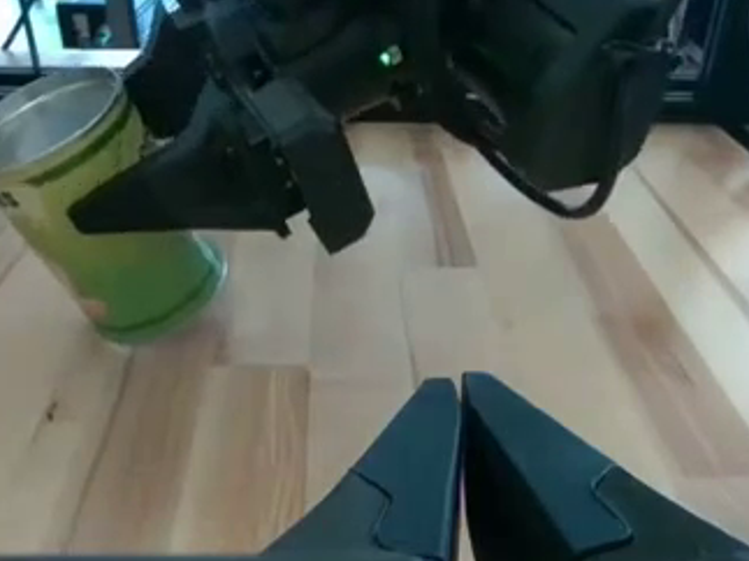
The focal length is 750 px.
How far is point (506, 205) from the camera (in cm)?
46.3
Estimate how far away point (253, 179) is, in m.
0.263
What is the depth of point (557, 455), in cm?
7.8
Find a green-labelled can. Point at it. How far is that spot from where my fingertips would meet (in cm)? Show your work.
Where the fingertips would meet: pixel (454, 408), depth ≈ 11.0 cm
Green-labelled can: pixel (112, 270), depth ≈ 28.9 cm
Forward = object depth - fingertip depth = 28.9 - 11.0 = 17.9 cm
Right of the fingertips ≈ -11.5 cm
Down from the fingertips ≈ -2.2 cm
Straight-line distance = √(forward² + right² + down²) = √(17.9² + (-11.5)² + (-2.2)²) = 21.4 cm
